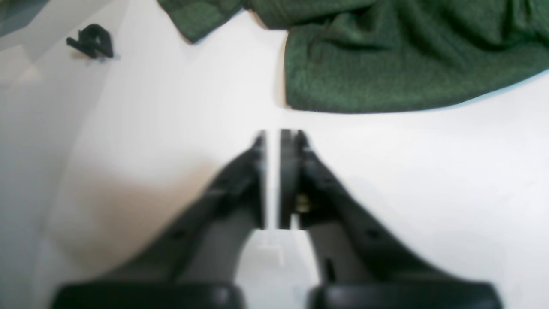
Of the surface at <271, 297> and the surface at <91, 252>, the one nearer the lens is the surface at <271, 297>.
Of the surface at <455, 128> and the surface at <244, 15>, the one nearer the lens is the surface at <455, 128>.
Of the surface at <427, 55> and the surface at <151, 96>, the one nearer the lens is the surface at <427, 55>.
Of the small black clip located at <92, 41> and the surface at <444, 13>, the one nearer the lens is the surface at <444, 13>.
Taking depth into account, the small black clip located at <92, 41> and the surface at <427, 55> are 32.9 centimeters apart.
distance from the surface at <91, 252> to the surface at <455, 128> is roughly 35.0 centimeters
